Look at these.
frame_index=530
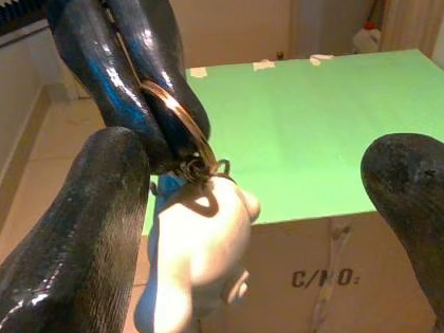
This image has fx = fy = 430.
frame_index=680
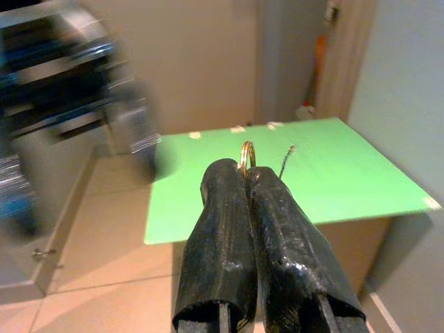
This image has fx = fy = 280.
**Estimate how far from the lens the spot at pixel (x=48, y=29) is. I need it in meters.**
0.114 metres

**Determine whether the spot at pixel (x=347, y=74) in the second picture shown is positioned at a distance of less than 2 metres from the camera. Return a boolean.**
True

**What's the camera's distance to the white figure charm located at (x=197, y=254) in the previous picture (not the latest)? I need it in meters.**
0.103 metres

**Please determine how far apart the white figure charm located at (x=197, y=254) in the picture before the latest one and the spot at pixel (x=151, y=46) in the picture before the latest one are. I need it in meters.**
0.054 metres

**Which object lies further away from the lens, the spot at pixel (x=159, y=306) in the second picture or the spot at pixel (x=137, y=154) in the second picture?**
The spot at pixel (x=159, y=306) in the second picture

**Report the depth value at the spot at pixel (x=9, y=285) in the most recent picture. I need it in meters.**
0.928 metres

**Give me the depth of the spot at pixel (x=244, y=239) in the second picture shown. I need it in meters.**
0.063 metres

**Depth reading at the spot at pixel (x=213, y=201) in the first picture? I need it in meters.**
0.105 metres

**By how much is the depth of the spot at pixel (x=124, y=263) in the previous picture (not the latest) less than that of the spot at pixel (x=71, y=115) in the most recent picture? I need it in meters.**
0.058 metres

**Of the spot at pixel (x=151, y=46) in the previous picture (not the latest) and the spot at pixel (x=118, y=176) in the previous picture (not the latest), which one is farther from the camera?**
The spot at pixel (x=151, y=46) in the previous picture (not the latest)

